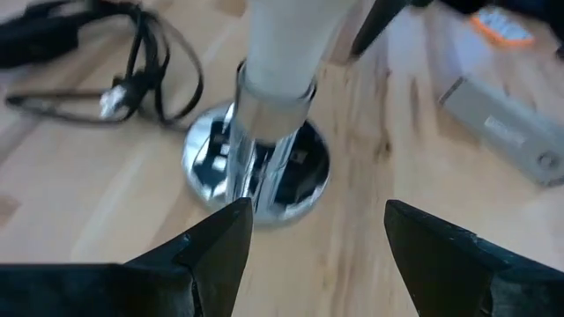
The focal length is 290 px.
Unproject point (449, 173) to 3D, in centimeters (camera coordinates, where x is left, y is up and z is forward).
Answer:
(-13.7, -1.0, 23.4)

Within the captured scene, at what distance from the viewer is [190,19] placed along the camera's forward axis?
285 mm

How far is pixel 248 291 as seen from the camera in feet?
0.493

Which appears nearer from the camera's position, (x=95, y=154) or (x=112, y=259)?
(x=112, y=259)

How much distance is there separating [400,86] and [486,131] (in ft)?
0.292

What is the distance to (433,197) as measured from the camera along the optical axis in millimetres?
216

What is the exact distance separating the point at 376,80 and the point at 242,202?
237 millimetres

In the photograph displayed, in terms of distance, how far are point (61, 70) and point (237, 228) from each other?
220 millimetres

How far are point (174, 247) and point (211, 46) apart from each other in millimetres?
243

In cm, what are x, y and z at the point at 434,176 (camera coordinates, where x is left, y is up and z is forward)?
(-12.0, -1.2, 22.8)

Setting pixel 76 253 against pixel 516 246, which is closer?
pixel 76 253

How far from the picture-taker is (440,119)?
272 millimetres

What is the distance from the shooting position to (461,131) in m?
0.268

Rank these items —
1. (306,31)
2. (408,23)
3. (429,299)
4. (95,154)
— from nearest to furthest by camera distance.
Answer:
(429,299), (306,31), (95,154), (408,23)

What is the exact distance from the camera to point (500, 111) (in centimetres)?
24.9

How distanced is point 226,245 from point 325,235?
112 millimetres

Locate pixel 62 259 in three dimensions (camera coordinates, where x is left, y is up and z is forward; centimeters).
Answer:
(11.4, -5.0, 14.5)

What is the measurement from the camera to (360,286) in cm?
16.4

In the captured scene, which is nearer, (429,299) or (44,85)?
(429,299)

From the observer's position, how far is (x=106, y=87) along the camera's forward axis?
215mm

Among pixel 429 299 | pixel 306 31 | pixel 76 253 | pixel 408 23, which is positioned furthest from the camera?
pixel 408 23

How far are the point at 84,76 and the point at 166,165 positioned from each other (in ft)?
0.347

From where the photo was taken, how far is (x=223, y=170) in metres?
0.179
